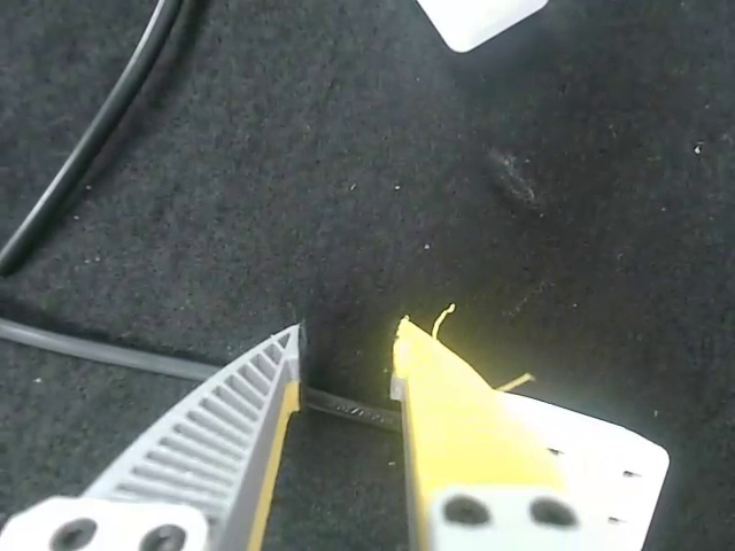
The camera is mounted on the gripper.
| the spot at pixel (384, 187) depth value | 139 millimeters |
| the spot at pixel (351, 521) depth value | 141 millimeters |
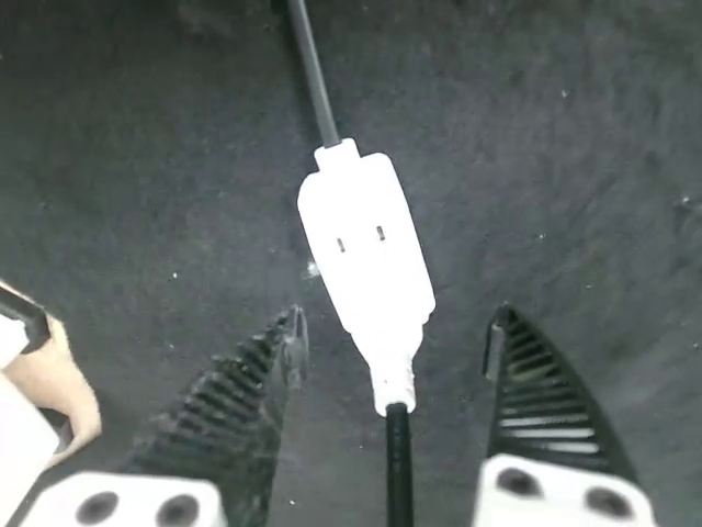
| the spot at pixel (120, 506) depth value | 71 millimeters |
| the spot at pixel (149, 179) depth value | 151 millimeters |
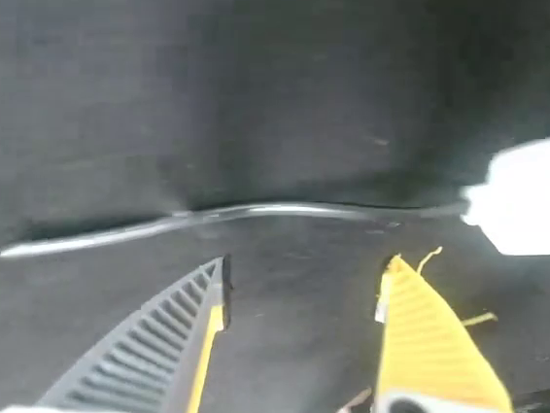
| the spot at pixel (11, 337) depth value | 161 millimeters |
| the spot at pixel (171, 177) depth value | 128 millimeters |
